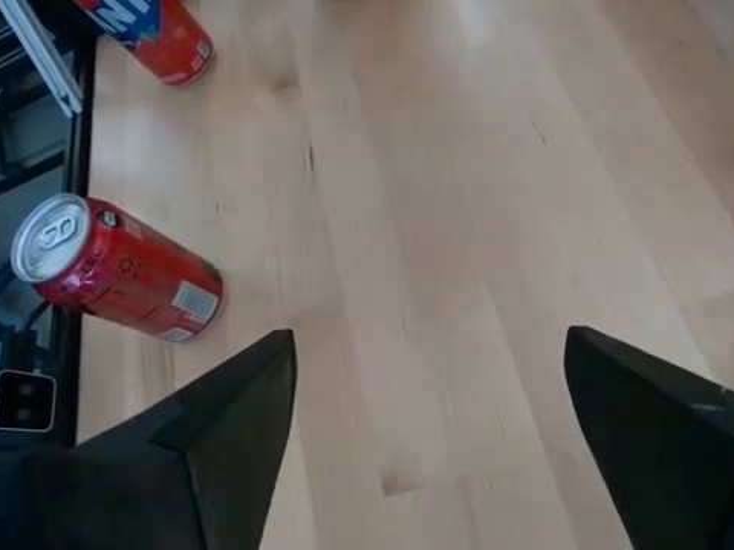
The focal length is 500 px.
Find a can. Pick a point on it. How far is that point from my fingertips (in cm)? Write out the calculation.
Where the fingertips would meet: at (432, 359), depth ≈ 10.9 cm
Can: at (104, 268), depth ≈ 27.4 cm
Ahead = object depth − fingertip depth = 27.4 − 10.9 = 16.5 cm
Right of the fingertips ≈ -16.5 cm
Down from the fingertips ≈ -2.2 cm
Distance = √(ahead² + right² + down²) = √(16.5² + (-16.5)² + (-2.2)²) = 23.4 cm
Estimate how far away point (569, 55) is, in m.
0.352
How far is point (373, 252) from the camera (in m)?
0.346
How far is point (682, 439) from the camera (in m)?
0.072
